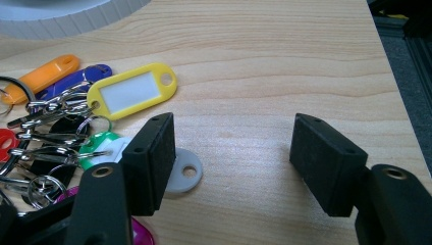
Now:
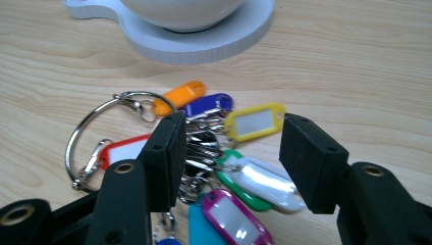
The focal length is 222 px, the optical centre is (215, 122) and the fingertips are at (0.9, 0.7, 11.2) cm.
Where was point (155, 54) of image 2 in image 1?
[12, 28]
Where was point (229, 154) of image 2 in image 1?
[104, 138]
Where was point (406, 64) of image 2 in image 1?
[313, 5]
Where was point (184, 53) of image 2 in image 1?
[48, 21]
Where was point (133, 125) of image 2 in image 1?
out of view
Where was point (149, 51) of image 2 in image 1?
[2, 25]
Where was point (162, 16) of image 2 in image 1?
out of view
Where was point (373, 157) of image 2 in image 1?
[279, 111]
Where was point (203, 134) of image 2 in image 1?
[64, 118]
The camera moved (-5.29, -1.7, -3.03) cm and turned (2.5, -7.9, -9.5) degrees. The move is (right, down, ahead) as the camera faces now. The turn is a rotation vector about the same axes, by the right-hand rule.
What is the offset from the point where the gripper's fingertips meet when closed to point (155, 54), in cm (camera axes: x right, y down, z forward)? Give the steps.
In image 1: (12, 28)
Lens distortion: small
Without the rotation = (12, 28) rotated by (-2.5, 7.9, 9.5) degrees = (80, 22)
Disparity in x = 80 − 155 = -75 px
Pixels from centre = 80 − 215 = -135 px
Depth = (focal length × move right − pixels from centre × move ahead) / disparity = (222 × (-5.29) − (-135) × (-3.03)) / (-75) = (-1174.38 − 409.05) / (-75) = -1583.43 / (-75) = 21.1 cm
Right of the camera = (x − centre x) × depth / focal length = (155 − 215) × 21.1 / 222 = -5.7 cm
Down from the camera = (y − centre y) × depth / focal length = (54 − 122) × 21.1 / 222 = -6.5 cm
Offset = (right, down, depth) − fingertips = (-5.7, -6.5, 21.1) − (0.9, 0.7, 11.2) = (-6.6, -7.2, 9.9) cm
Between the fingers? no
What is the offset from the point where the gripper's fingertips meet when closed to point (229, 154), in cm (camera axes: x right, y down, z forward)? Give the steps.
In image 1: (104, 138)
Lens distortion: small
Without the rotation = (104, 138) rotated by (-2.5, 7.9, 9.5) degrees = (138, 131)
Disparity in x = 138 − 229 = -91 px
Pixels from centre = 138 − 215 = -77 px
Depth = (focal length × move right − pixels from centre × move ahead) / disparity = (222 × (-5.29) − (-77) × (-3.03)) / (-91) = (-1174.38 − 233.31) / (-91) = -1407.69 / (-91) = 15.5 cm
Right of the camera = (x − centre x) × depth / focal length = (229 − 215) × 15.5 / 222 = 1.0 cm
Down from the camera = (y − centre y) × depth / focal length = (154 − 122) × 15.5 / 222 = 2.2 cm
Offset = (right, down, depth) − fingertips = (1.0, 2.2, 15.5) − (0.9, 0.7, 11.2) = (0.1, 1.5, 4.3) cm
Between the fingers? no
